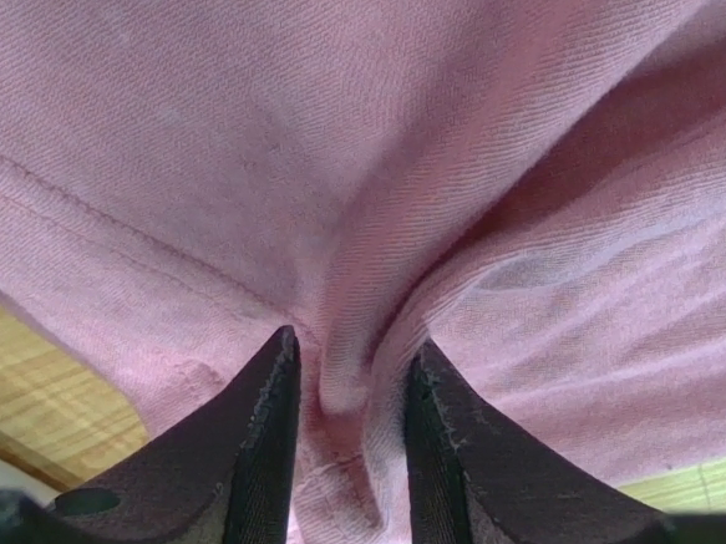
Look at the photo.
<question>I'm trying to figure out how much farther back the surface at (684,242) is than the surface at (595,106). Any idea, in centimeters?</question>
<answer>Approx. 2.3 centimeters</answer>
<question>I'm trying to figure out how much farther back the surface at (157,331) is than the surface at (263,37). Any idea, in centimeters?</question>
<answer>Approx. 4.1 centimeters</answer>
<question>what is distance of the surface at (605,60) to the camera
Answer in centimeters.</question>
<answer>Approx. 11.2 centimeters</answer>
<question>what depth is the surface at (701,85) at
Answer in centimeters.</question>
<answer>Approx. 12.5 centimeters</answer>
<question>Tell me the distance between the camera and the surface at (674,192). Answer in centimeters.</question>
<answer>Approx. 12.9 centimeters</answer>
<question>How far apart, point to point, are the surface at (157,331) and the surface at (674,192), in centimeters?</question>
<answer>Approx. 9.7 centimeters</answer>
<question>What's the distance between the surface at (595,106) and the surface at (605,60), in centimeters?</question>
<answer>Approx. 1.8 centimeters</answer>
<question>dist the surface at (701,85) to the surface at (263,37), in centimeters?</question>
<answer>Approx. 6.8 centimeters</answer>
